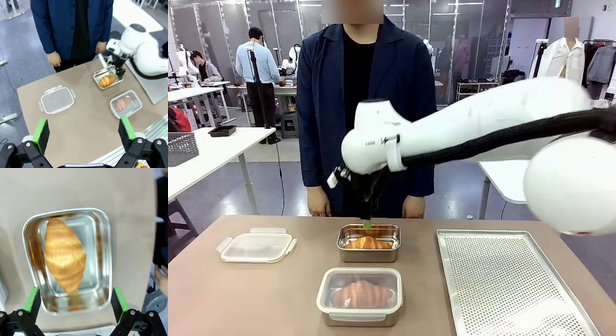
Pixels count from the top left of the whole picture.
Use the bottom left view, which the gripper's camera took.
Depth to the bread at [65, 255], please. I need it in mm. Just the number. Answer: 189
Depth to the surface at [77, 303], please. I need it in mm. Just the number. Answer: 240
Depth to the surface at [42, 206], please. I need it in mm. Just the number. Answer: 205
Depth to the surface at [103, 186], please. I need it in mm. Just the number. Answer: 206
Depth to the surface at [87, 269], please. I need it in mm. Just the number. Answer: 257
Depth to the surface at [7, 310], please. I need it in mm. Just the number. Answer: 269
